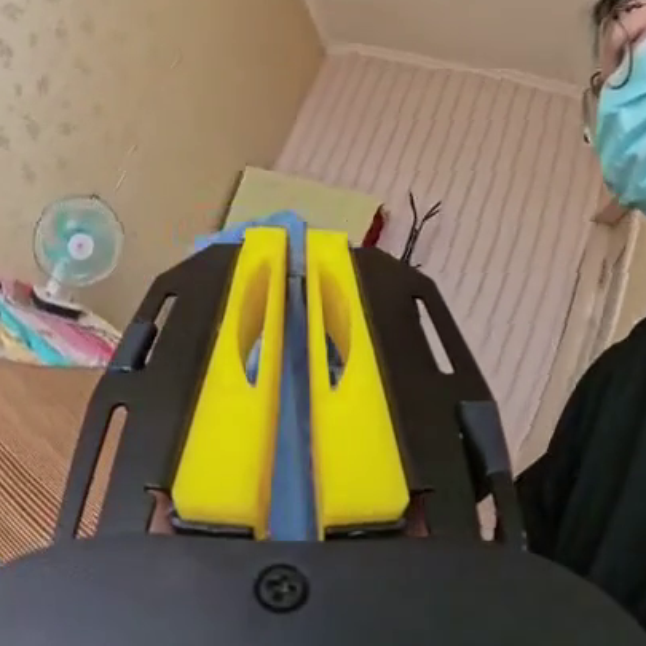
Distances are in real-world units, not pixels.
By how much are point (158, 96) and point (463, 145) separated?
81.85 inches

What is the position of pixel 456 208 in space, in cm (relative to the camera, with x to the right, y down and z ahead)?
(92.4, -76.1, 292.7)

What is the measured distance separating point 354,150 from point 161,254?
1.594 meters

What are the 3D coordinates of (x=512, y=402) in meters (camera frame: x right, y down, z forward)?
(1.238, 0.553, 2.826)

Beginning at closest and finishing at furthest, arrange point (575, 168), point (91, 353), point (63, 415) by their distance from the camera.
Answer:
point (63, 415)
point (91, 353)
point (575, 168)

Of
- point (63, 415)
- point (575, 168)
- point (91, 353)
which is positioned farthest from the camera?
point (575, 168)

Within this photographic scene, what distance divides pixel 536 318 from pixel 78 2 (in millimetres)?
3143

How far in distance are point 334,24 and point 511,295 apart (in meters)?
2.429

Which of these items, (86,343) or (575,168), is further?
(575,168)

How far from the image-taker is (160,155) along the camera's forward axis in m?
2.277

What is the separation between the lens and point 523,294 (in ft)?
9.230

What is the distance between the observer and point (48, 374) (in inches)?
45.82

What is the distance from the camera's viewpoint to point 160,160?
2.292 meters

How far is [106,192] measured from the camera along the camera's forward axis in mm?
2068

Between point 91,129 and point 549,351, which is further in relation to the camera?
point 549,351

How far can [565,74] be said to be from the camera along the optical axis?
2602 millimetres

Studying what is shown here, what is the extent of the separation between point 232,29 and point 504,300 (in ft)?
8.076

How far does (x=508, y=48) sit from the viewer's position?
8.487 ft

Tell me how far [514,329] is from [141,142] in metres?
2.545

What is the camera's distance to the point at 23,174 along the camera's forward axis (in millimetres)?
1621

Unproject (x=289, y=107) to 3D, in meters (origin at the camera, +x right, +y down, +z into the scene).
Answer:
(-0.251, -1.625, 3.140)

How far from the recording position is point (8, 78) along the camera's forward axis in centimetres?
136.6

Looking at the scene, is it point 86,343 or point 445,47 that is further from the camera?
point 445,47
